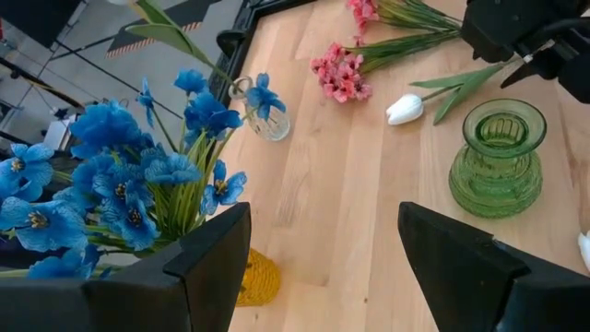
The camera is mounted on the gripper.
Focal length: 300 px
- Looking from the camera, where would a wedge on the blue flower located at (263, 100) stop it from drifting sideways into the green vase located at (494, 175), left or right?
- Right.
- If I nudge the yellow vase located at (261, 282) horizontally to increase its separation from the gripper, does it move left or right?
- Left.
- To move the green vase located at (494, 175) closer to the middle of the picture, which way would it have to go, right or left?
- Left.
